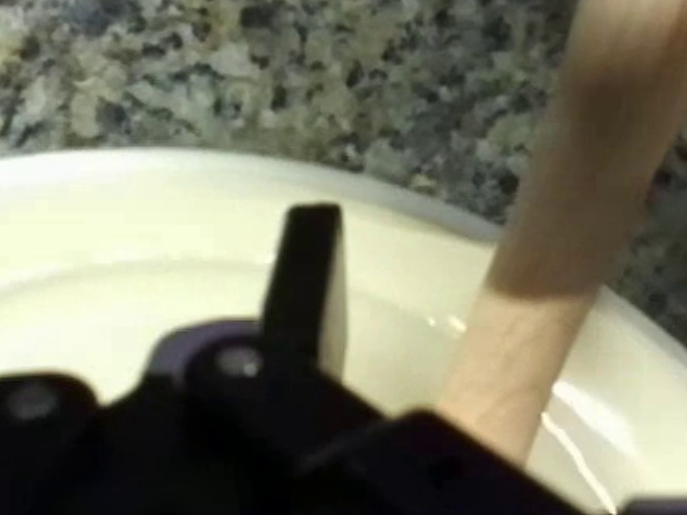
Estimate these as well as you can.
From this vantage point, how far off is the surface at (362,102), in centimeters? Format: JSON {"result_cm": 28.8}
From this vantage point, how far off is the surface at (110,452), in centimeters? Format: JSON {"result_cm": 11.5}
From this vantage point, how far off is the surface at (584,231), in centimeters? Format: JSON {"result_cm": 15.9}
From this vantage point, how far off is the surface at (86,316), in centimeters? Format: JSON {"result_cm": 25.0}
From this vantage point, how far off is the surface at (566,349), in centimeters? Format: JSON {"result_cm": 17.5}
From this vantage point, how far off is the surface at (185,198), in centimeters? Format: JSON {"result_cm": 18.1}
